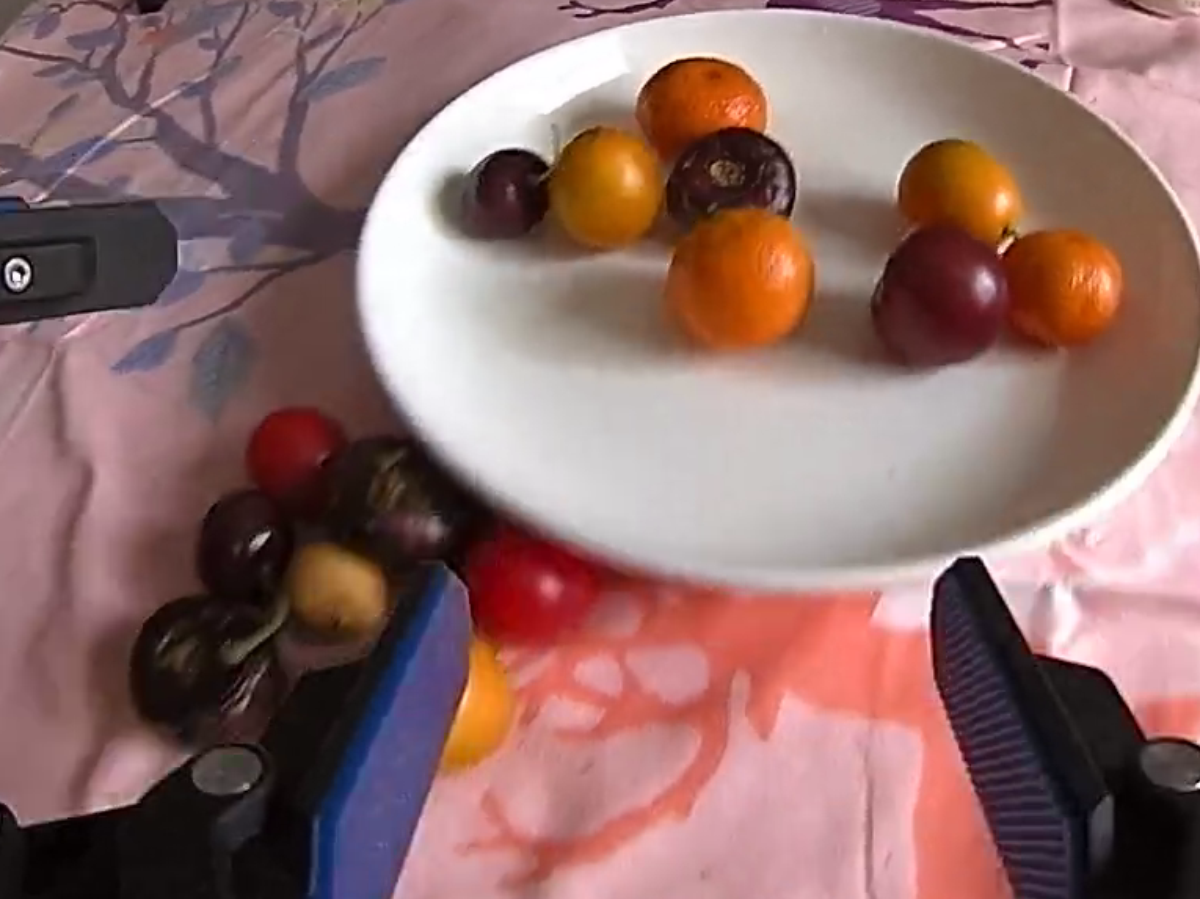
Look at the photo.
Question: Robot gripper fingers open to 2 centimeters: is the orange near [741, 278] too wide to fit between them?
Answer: Yep.

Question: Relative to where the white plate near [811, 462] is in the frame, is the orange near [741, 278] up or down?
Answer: up

